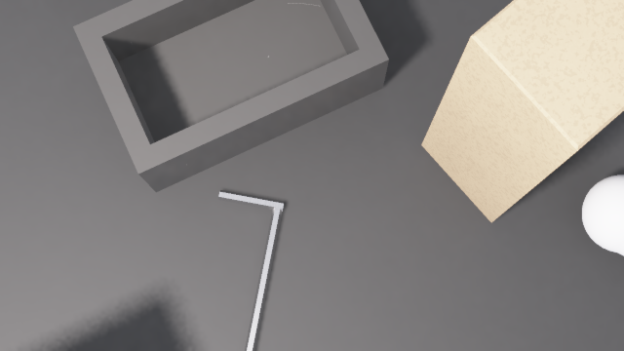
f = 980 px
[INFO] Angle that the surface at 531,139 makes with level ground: 90°
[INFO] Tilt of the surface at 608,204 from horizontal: 36°
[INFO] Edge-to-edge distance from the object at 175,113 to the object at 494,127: 2.8 centimetres
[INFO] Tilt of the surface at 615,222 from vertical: 56°
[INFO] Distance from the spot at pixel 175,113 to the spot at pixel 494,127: 14.1 centimetres
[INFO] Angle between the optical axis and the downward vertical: 11°
